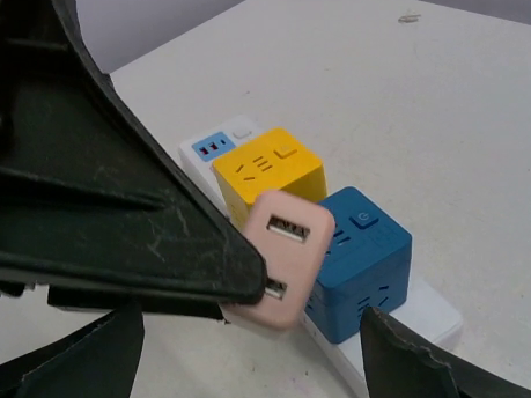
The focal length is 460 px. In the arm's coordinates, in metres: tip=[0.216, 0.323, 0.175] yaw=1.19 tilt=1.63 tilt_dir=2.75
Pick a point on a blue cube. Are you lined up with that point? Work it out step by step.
Blue cube: pixel (364, 272)
Going straight down, the gripper lands at: (249, 317)
Gap right in the picture ≈ 0.047 m
Gap up in the picture ≈ 0.071 m
Picture right, in the arm's axes = (cos(yaw), sin(yaw)) = (cos(1.19), sin(1.19)) = (0.372, 0.928)
Picture up, in the arm's axes = (-sin(yaw), cos(yaw)) = (-0.928, 0.372)
Move = gap right × picture right + gap up × picture up = 0.047 × (0.372, 0.928) + 0.071 × (-0.928, 0.372) = (-0.048, 0.070) m
New position = tip + move = (0.216, 0.323) + (-0.048, 0.070) = (0.168, 0.393) m
Length of the move = √((-0.048)² + 0.070²) = 0.085 m
Lined up (within 0.02 m)? 0.085 ≥ 0.02, so no
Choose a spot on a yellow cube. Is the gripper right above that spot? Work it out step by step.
Yellow cube: pixel (272, 161)
Going straight down, the gripper lands at: (249, 317)
Gap right in the picture ≈ -0.001 m
Gap up in the picture ≈ 0.170 m
Picture right, in the arm's axes = (cos(yaw), sin(yaw)) = (cos(1.19), sin(1.19)) = (0.372, 0.928)
Picture up, in the arm's axes = (-sin(yaw), cos(yaw)) = (-0.928, 0.372)
Move = gap right × picture right + gap up × picture up = -0.001 × (0.372, 0.928) + 0.170 × (-0.928, 0.372) = (-0.158, 0.062) m
New position = tip + move = (0.216, 0.323) + (-0.158, 0.062) = (0.058, 0.385) m
Length of the move = √((-0.158)² + 0.062²) = 0.170 m
Lined up (within 0.02 m)? 0.170 ≥ 0.02, so no
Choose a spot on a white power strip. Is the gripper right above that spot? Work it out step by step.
White power strip: pixel (197, 150)
Going straight down, the gripper lands at: (249, 317)
Gap right in the picture ≈ -0.081 m
Gap up in the picture ≈ 0.280 m
Picture right, in the arm's axes = (cos(yaw), sin(yaw)) = (cos(1.19), sin(1.19)) = (0.372, 0.928)
Picture up, in the arm's axes = (-sin(yaw), cos(yaw)) = (-0.928, 0.372)
Move = gap right × picture right + gap up × picture up = -0.081 × (0.372, 0.928) + 0.280 × (-0.928, 0.372) = (-0.290, 0.029) m
New position = tip + move = (0.216, 0.323) + (-0.290, 0.029) = (-0.074, 0.352) m
Length of the move = √((-0.290)² + 0.029²) = 0.291 m
Lined up (within 0.02 m)? 0.291 ≥ 0.02, so no
